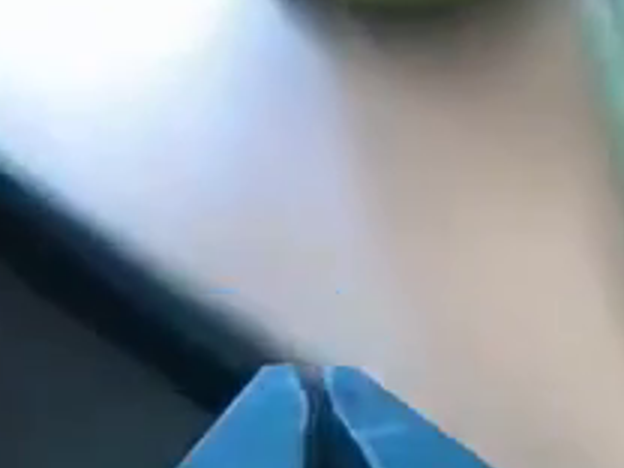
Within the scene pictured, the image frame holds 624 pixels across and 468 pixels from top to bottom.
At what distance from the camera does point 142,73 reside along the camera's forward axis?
28.9 centimetres

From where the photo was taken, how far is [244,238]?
26.1 cm

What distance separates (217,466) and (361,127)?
0.194 meters

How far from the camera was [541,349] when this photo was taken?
0.767 ft

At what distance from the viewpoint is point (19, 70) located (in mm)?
301

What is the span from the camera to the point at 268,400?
93 millimetres

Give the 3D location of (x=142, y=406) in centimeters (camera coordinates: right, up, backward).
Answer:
(-4.3, -4.4, -24.4)

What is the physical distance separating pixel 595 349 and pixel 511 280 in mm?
25

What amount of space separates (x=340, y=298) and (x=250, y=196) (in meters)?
0.039

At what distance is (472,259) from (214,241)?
0.068 m

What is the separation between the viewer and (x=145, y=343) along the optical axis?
25.0cm

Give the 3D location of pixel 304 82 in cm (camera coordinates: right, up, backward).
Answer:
(-0.3, 4.2, -27.5)

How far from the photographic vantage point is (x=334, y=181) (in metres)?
0.261

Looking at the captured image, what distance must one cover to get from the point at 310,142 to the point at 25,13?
0.112 m

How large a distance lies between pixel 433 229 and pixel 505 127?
0.107 ft

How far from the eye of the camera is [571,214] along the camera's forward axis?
244 millimetres

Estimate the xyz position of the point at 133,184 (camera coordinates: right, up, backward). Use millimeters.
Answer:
(-51, 14, -274)

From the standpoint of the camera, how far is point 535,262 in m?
0.242
